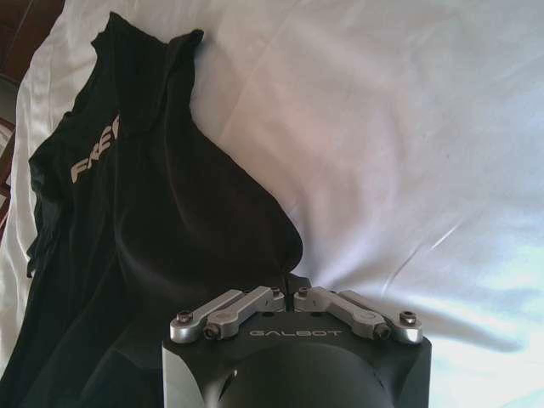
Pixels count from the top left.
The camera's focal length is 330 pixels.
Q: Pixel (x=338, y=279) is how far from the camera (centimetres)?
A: 22.9 centimetres
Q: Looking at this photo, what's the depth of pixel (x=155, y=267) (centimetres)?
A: 31.3 centimetres
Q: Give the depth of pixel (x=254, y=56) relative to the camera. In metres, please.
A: 0.315 metres
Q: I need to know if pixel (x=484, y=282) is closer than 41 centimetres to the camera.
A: Yes
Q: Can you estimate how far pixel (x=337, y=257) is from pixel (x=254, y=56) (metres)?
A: 0.206 metres
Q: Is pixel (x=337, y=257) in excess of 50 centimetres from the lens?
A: No
